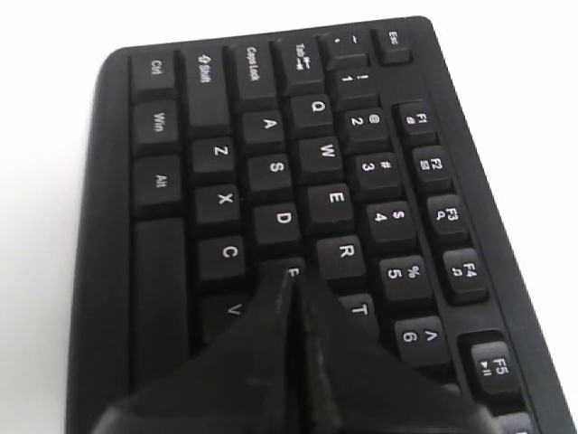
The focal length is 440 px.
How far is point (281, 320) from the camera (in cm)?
8.7
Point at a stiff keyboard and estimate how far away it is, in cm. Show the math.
Pixel: (113, 225)
Opposite edges: (82, 226), (500, 226)
Span in the image = 500 - 82 = 418 px
True span ≈ 14.1 cm
Depth = focal length · true span / span in the image = 440 · 14.1 / 418 = 14.8 cm
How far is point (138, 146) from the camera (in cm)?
16.0
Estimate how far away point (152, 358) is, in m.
0.131
